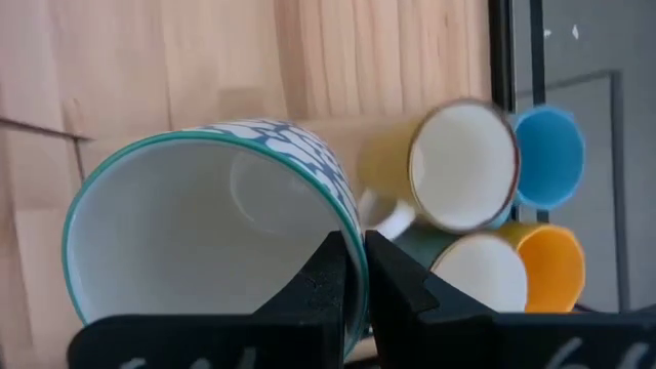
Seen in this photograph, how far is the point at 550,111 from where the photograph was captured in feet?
0.932

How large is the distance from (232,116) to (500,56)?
34.0cm

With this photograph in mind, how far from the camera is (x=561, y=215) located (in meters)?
1.536

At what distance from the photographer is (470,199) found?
23.8 cm

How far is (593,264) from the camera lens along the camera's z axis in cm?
162.4

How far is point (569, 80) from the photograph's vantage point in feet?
4.945

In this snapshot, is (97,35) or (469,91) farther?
(469,91)

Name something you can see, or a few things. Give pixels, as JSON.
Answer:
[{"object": "blue-and-white patterned ceramic mug", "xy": [209, 209]}]

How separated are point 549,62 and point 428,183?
1.652 metres

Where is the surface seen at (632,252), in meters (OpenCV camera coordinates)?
(1.583, 0.333, 1.700)

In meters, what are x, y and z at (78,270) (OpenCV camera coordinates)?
(-0.068, 0.023, 0.091)

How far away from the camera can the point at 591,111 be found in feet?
5.106

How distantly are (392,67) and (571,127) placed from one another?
0.632ft

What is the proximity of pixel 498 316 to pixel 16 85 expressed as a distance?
39.8 cm

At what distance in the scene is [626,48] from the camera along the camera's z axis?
1.592 meters

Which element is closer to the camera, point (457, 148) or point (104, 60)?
point (457, 148)

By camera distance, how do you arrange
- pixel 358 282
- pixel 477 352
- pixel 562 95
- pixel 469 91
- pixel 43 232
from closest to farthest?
1. pixel 477 352
2. pixel 358 282
3. pixel 43 232
4. pixel 469 91
5. pixel 562 95

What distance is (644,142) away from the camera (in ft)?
5.467
